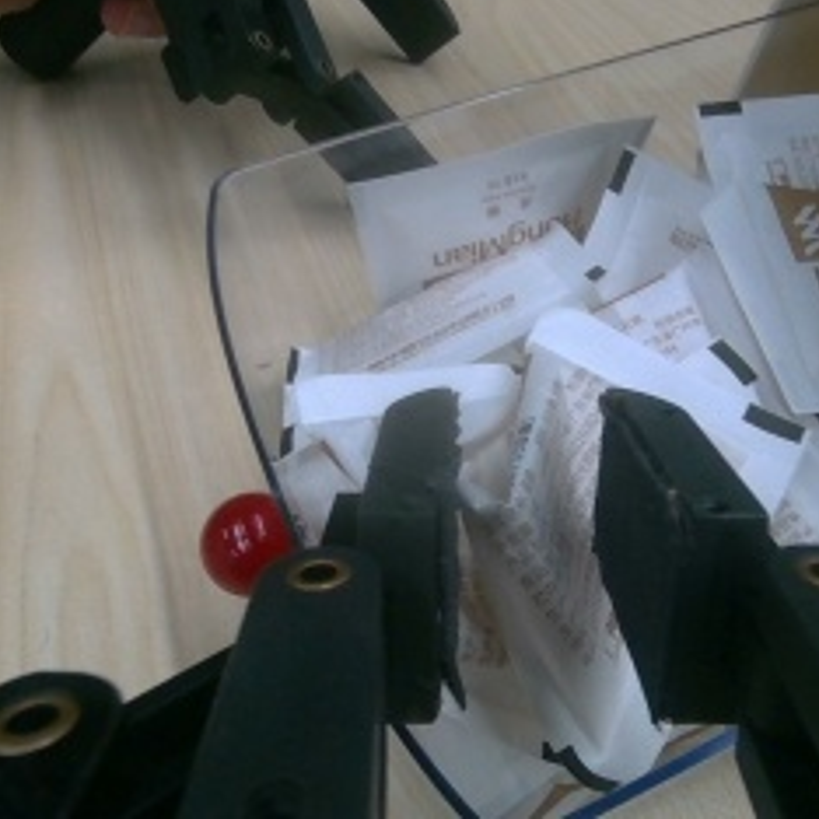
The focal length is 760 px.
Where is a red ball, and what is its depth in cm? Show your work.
Location: (243, 544)
Edges: (208, 577), (277, 502)
Span in the image = sqrt((277 - 208)^2 + (577 - 502)^2) = 102 px
True span ≈ 1.6 cm
Depth = focal length * true span / span in the image = 760 * 1.6 / 102 = 11.9 cm
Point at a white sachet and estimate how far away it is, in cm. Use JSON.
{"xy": [540, 488], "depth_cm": 9.6}
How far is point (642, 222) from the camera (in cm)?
16.1
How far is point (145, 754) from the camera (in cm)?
6.1
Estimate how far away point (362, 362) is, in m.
0.152
